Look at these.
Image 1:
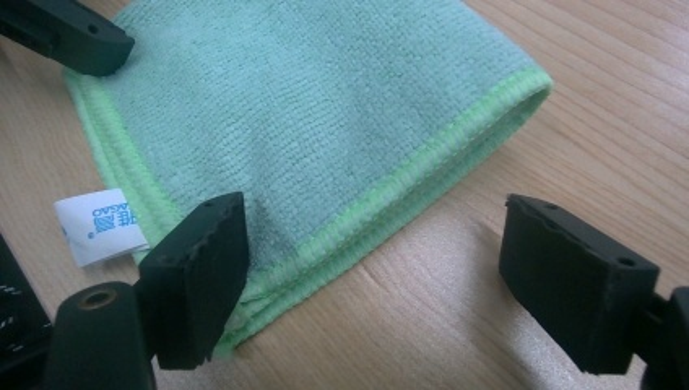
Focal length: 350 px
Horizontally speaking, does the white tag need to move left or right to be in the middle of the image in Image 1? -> Right.
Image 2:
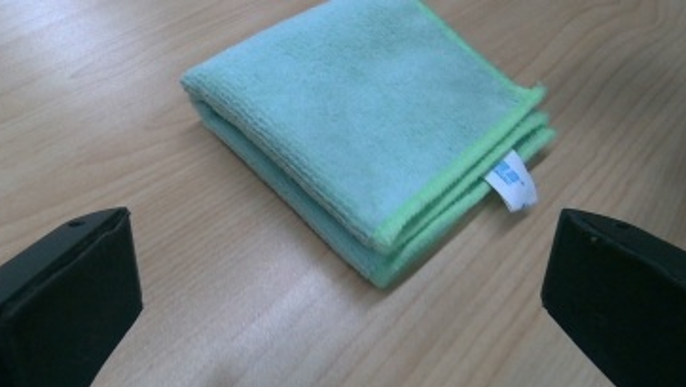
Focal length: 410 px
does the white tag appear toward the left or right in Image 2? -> Right.
